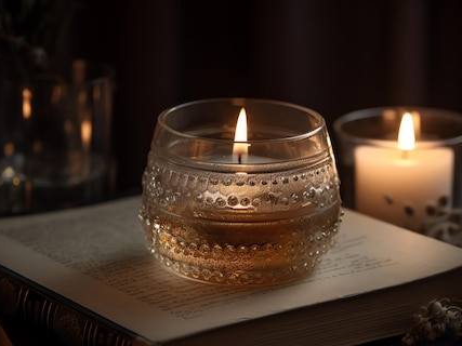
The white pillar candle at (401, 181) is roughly 5.7 cm across.
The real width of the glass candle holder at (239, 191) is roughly 9.6 cm.
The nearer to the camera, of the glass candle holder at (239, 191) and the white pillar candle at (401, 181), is the glass candle holder.
